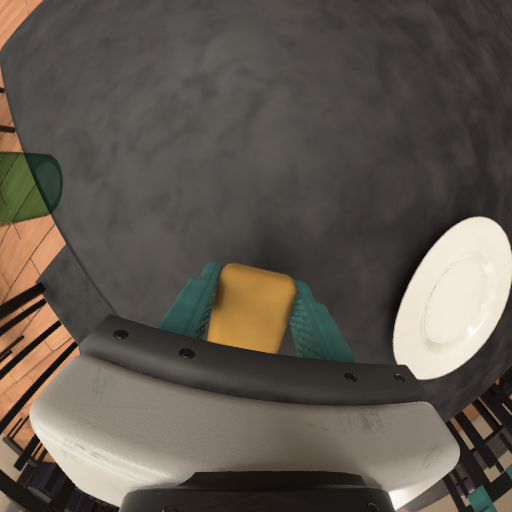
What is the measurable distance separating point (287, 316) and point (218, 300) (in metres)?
0.047

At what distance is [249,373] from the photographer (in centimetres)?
6.2

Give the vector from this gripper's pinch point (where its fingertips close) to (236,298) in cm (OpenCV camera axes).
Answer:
(-1.2, 0.4, -3.0)

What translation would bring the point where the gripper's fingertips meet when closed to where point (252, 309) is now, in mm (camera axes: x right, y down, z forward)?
(-2, 11, -28)

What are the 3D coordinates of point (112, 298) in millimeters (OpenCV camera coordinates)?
(-153, 45, 228)

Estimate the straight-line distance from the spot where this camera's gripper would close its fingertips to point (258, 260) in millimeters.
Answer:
39

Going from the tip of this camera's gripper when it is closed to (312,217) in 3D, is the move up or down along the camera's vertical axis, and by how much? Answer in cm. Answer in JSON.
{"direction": "up", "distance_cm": 5.7}

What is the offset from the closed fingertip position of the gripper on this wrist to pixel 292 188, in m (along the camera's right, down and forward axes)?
(0.032, -0.080, 0.016)

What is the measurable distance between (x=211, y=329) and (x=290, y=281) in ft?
0.211

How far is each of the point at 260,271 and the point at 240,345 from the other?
5.4cm

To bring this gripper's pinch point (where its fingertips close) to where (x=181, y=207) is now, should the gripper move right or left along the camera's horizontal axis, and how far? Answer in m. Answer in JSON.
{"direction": "left", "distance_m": 0.064}

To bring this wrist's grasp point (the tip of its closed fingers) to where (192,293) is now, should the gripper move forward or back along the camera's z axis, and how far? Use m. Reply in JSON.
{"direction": "back", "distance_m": 0.062}

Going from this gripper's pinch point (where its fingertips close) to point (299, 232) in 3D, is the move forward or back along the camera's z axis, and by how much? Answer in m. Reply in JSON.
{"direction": "forward", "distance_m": 0.027}

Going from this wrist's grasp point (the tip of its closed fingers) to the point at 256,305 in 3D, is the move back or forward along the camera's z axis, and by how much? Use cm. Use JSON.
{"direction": "back", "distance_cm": 2.9}

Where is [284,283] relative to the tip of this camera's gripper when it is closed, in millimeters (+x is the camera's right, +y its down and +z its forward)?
(19, -5, -26)

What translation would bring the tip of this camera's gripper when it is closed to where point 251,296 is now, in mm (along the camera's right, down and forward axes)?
(-2, 2, -30)

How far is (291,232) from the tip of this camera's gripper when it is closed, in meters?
0.060

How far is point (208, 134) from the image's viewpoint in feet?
0.615

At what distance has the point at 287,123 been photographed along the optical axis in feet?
0.608

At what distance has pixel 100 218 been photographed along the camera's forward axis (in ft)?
0.674
